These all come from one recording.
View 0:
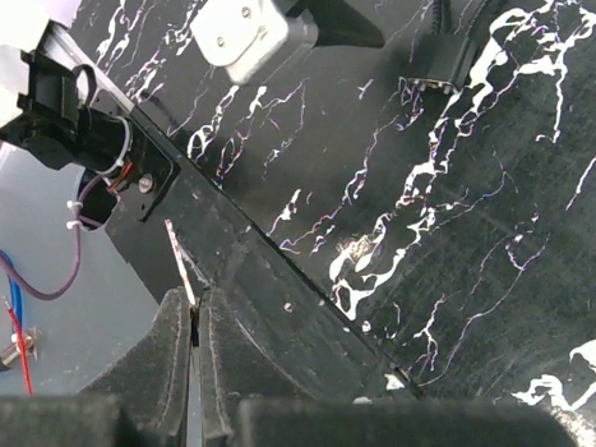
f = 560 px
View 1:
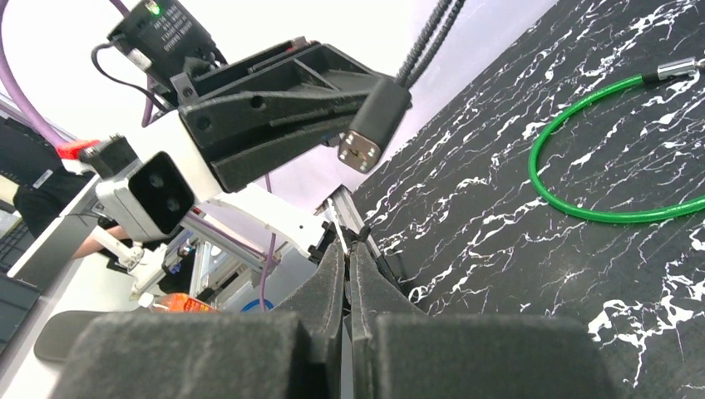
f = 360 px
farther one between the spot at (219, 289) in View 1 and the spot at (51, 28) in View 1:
The spot at (219, 289) in View 1
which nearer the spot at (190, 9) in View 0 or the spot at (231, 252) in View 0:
The spot at (231, 252) in View 0
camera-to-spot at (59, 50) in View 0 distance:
744 mm
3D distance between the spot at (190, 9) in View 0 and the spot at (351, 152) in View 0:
275 mm
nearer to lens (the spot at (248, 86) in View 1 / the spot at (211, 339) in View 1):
The spot at (211, 339) in View 1
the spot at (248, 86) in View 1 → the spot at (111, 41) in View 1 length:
116 mm
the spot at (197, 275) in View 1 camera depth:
1152 mm
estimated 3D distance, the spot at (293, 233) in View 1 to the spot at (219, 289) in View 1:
610 mm
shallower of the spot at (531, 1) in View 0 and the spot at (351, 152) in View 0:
The spot at (531, 1) in View 0
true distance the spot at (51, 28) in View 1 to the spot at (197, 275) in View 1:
753 mm
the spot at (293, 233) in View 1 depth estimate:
582 mm
